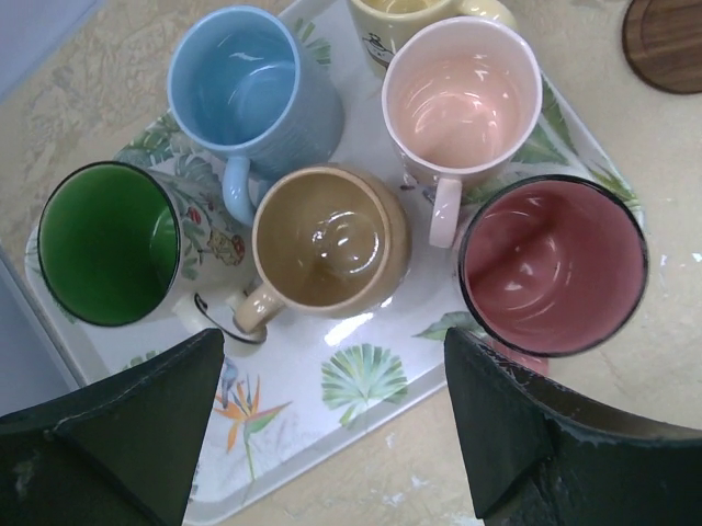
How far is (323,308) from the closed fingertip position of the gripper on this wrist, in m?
0.102

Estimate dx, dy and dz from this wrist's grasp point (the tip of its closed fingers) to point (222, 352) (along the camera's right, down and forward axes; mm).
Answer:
(-39, 5, 2)

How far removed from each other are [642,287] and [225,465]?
1.114 ft

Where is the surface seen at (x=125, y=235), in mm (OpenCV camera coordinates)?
(-177, -24, 324)

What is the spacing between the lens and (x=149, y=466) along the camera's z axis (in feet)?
0.309

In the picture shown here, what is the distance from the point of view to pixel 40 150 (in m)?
0.402

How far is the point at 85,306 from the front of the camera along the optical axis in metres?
0.267

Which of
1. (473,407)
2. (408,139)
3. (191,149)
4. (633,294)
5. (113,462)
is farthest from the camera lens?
(191,149)

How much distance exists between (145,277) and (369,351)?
190 millimetres

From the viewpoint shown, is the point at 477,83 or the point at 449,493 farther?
the point at 449,493

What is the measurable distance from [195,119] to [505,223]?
226 mm

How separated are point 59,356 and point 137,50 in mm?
307

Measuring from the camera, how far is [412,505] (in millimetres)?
341

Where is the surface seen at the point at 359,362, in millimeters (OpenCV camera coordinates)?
(2, 76, 339)

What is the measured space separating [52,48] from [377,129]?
1.072 ft

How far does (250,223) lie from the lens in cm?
28.9

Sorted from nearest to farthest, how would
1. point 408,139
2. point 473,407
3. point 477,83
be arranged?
point 473,407 < point 477,83 < point 408,139

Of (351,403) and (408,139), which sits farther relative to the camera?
(351,403)

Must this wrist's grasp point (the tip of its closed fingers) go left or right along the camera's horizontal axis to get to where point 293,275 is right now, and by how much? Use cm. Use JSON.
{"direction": "left", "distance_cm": 3.4}

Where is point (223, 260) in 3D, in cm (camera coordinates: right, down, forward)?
(-9.1, -0.4, 29.0)

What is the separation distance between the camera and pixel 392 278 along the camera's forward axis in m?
0.259

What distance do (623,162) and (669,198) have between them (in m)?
0.040

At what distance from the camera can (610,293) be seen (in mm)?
218

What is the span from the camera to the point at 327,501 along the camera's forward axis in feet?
1.163

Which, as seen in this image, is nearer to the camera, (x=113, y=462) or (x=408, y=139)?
(x=113, y=462)

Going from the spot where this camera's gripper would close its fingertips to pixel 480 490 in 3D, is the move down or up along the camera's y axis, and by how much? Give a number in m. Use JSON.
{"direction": "down", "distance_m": 0.032}

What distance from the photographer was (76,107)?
1.291 feet
